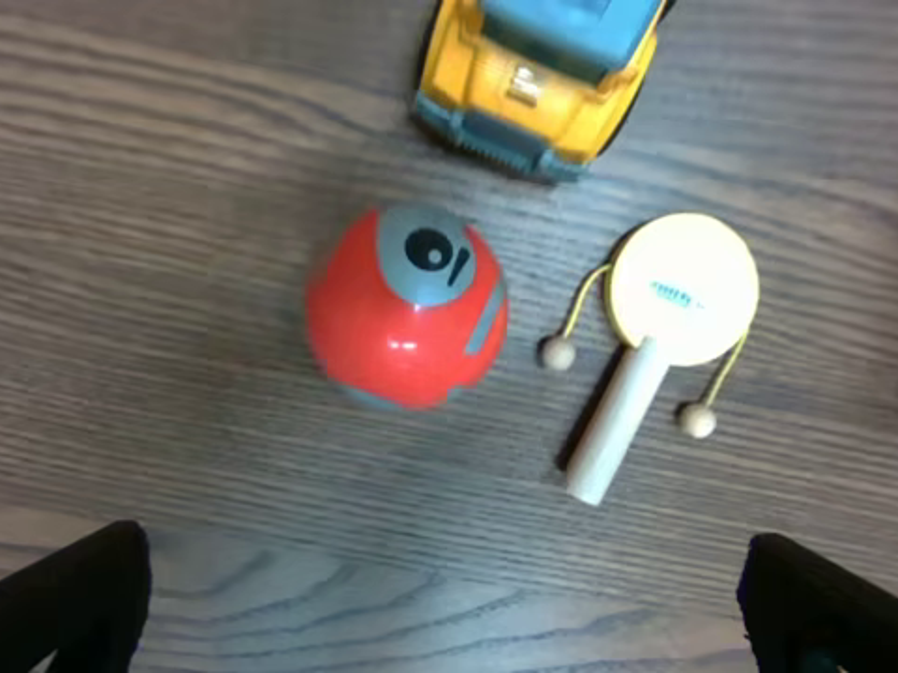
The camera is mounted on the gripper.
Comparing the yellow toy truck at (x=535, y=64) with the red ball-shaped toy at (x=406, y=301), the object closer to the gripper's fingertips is the red ball-shaped toy.
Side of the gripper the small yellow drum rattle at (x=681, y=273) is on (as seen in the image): right
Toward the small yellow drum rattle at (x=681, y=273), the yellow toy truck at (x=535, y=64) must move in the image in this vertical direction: down.
